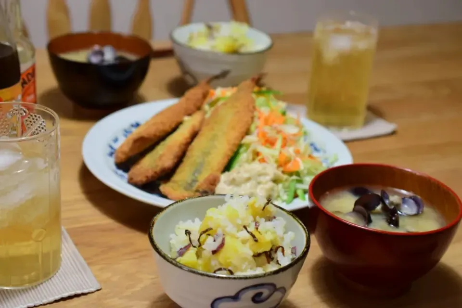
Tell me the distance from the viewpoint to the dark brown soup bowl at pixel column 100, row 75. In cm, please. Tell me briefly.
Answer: About 89.0cm.
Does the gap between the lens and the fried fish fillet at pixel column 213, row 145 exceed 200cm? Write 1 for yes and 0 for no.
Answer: 0
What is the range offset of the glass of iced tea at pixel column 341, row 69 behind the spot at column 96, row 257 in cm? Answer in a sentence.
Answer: The glass of iced tea at pixel column 341, row 69 is farther by 22.7cm.
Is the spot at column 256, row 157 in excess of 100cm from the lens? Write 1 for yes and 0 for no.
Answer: 0
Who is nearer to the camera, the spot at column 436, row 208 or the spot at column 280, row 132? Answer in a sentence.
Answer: The spot at column 436, row 208 sits closer.
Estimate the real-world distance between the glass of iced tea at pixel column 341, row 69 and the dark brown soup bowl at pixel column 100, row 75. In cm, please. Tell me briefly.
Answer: Just about 26.1cm.
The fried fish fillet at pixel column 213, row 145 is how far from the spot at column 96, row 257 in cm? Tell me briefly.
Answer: About 17.0cm apart.
